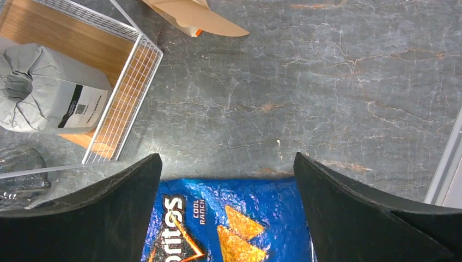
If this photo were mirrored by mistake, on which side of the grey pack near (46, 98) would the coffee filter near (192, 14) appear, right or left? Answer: left
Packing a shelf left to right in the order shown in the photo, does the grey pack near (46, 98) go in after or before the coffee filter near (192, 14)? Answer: before
